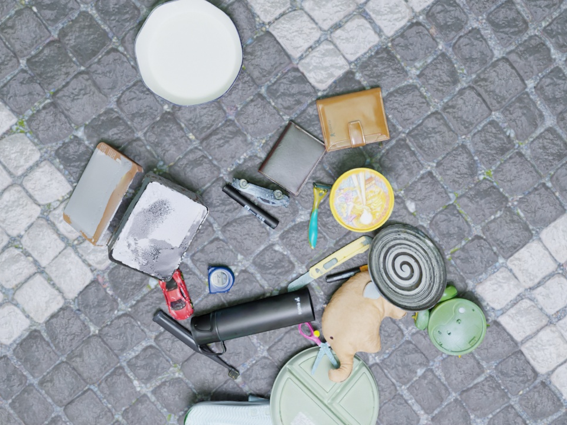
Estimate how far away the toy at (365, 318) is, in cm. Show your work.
Edges: (330, 380), (403, 310)
Physical size across the line of sight ≈ 20.1 cm
Apparent size = sqrt((403 - 330)^2 + (380 - 310)^2) = 101 px
Focal length ≈ 540 px
Depth = focal length * physical size / apparent size = 540 * 20.1 / 101 = 107.5 cm
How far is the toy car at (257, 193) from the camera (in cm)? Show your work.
Edges: (230, 183), (289, 201)
Physical size across the line of sight ≈ 12.2 cm
Apparent size = sqrt((289 - 230)^2 + (201 - 183)^2) = 62 px
Depth = focal length * physical size / apparent size = 540 * 12.2 / 62 = 106.3 cm
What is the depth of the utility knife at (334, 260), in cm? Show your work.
Edges: (287, 287), (371, 239)
Physical size across the line of sight ≈ 19.8 cm
Apparent size = sqrt((371 - 287)^2 + (287 - 239)^2) = 97 px
Depth = focal length * physical size / apparent size = 540 * 19.8 / 97 = 110.2 cm
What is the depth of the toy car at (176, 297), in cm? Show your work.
Edges: (174, 272), (190, 317)
Physical size across the line of sight ≈ 9.7 cm
Apparent size = sqrt((190 - 174)^2 + (317 - 272)^2) = 48 px
Depth = focal length * physical size / apparent size = 540 * 9.7 / 48 = 109.1 cm
